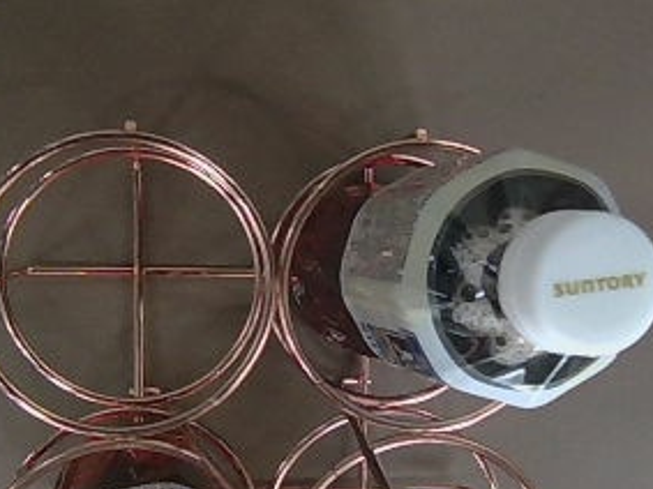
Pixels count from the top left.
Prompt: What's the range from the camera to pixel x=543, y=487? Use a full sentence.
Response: The z-distance from the camera to pixel x=543, y=487 is 44.0 centimetres.

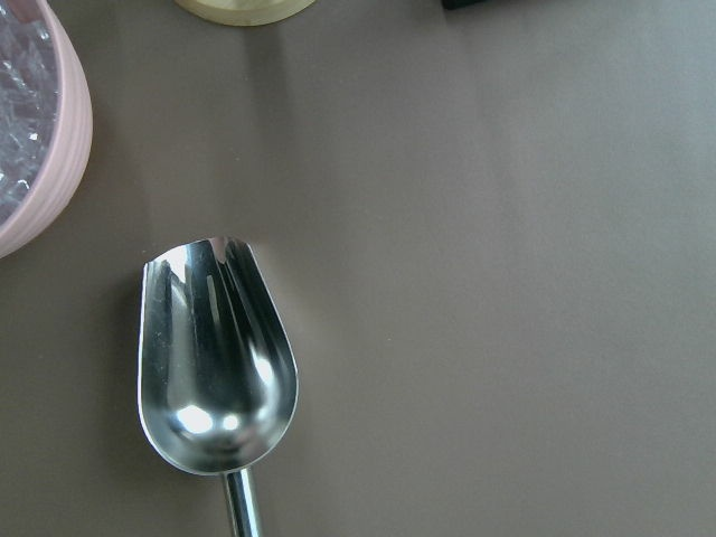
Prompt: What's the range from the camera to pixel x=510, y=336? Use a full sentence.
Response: The z-distance from the camera to pixel x=510, y=336 is 35.2 centimetres.

